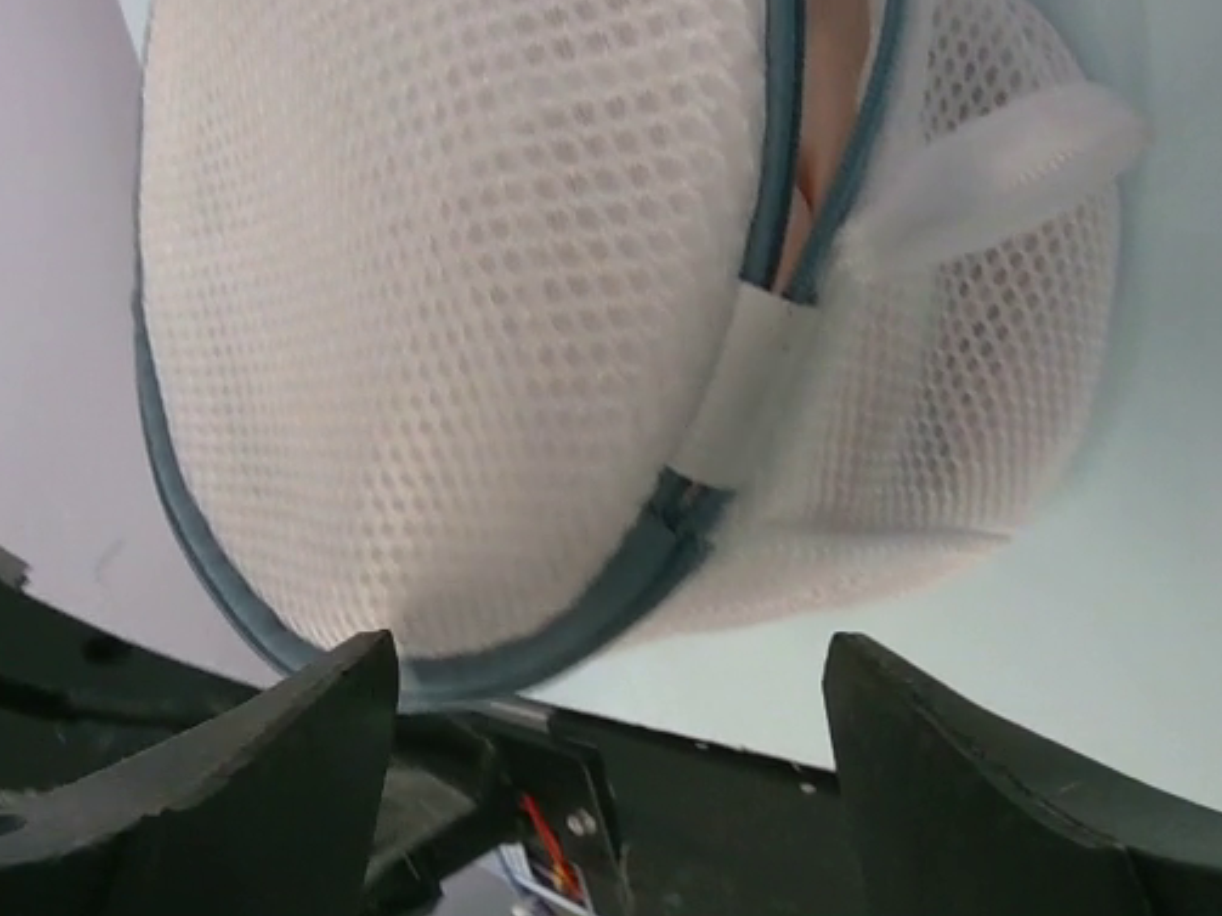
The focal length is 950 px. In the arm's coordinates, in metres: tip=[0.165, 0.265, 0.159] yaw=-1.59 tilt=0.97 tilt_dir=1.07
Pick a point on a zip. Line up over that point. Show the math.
Zip: pixel (681, 509)
Where the gripper would land: (610, 658)
Offset right in the image: about 0.007 m
Offset up in the image: about 0.026 m
Image right, in the arm's axes = (cos(yaw), sin(yaw)) = (cos(-1.59), sin(-1.59)) = (-0.019, -1.000)
Image up, in the arm's axes = (-sin(yaw), cos(yaw)) = (1.000, -0.019)
Move = offset right * image right + offset up * image up = 0.007 * (-0.019, -1.000) + 0.026 * (1.000, -0.019) = (0.026, -0.007) m
New position = tip + move = (0.165, 0.265) + (0.026, -0.007) = (0.191, 0.258) m
Distance to move = sqrt(0.026^2 + (-0.007)^2) = 0.027 m
Lined up already (within 0.02 m)? 0.027 >= 0.02, so no
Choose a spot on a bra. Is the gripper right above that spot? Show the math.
Bra: pixel (462, 278)
Where the gripper would land: (610, 658)
Offset right in the image: about -0.024 m
Offset up in the image: about 0.056 m
Image right, in the arm's axes = (cos(yaw), sin(yaw)) = (cos(-1.59), sin(-1.59)) = (-0.019, -1.000)
Image up, in the arm's axes = (-sin(yaw), cos(yaw)) = (1.000, -0.019)
Move = offset right * image right + offset up * image up = -0.024 * (-0.019, -1.000) + 0.056 * (1.000, -0.019) = (0.056, 0.023) m
New position = tip + move = (0.165, 0.265) + (0.056, 0.023) = (0.221, 0.288) m
Distance to move = sqrt(0.056^2 + 0.023^2) = 0.061 m
Lined up (within 0.02 m)? 0.061 >= 0.02, so no
